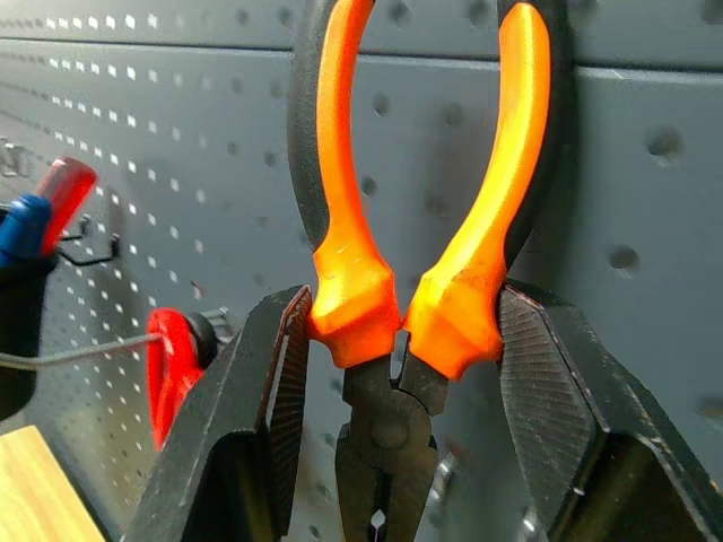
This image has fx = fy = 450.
Input: Give me the difference in range between the surface at (x=102, y=261) and the handles seen at (x=340, y=226), the first being farther. Use centimetres. Answer in a sentence.
Output: It's 19.3 cm farther away.
Input: Estimate the distance between the camera and the surface at (x=324, y=34). Use centimetres. Tell me briefly.
Output: 7.8 cm from the camera.
Input: How far does the camera sit from the surface at (x=576, y=41) in centimetres? Tell me briefly.
Output: 9.3 cm.
Input: Estimate how far from the lens the surface at (x=642, y=236) is. Use centimetres. Answer in a sentence.
Output: The camera is 9.4 cm from the surface at (x=642, y=236).
Input: Ranking the surface at (x=233, y=455) and the surface at (x=690, y=99) by distance from the camera, which comes out farther? Answer in a sentence.
Output: The surface at (x=690, y=99) lies farther out.
Input: Find the depth of the surface at (x=303, y=298). Use centimetres. Answer in a sentence.
Output: Its depth is about 9.2 cm.
Input: Compute the norm of the vector from the surface at (x=233, y=455) to the handles seen at (x=340, y=226). Use centimetres. Answer in a sentence.
Output: It's about 4.3 cm.
